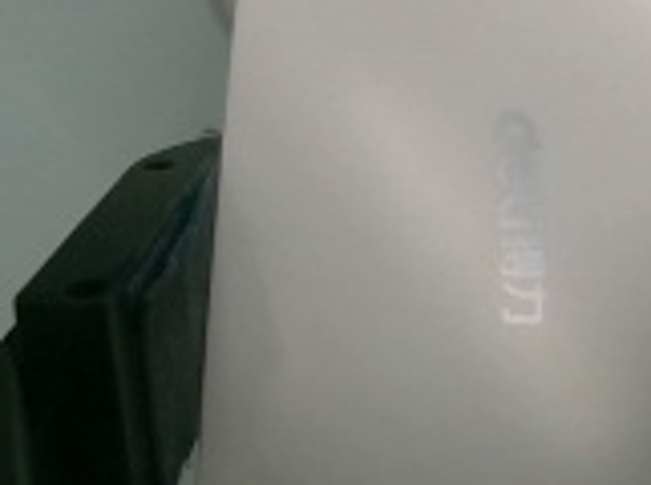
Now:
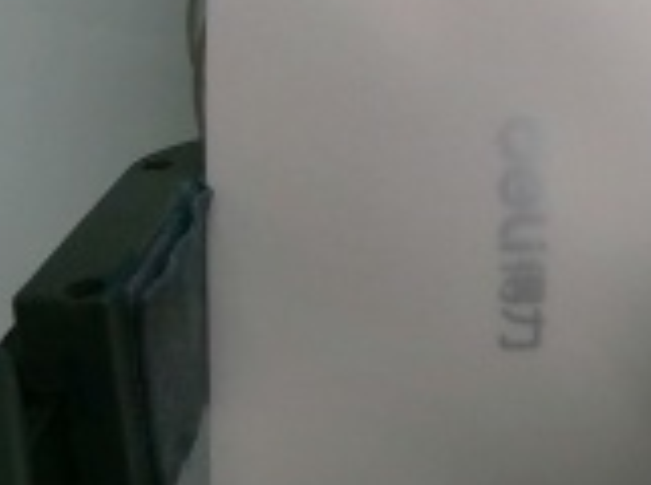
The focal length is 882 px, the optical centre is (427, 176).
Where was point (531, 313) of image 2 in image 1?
moved
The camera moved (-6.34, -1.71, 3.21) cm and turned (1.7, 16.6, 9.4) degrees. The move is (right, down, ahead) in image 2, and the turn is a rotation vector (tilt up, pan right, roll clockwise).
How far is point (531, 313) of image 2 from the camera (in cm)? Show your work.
Match in image 1: it moved, so can't triangulate
Estimated depth ≈ 8.6 cm
